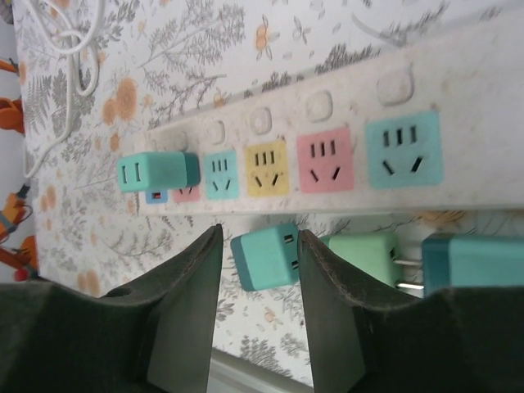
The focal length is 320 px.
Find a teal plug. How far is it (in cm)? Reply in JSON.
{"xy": [151, 171], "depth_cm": 21.4}
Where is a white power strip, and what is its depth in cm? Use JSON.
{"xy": [450, 155], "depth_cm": 14.1}
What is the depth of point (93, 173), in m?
0.427
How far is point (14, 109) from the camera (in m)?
0.640
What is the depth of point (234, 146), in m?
0.222
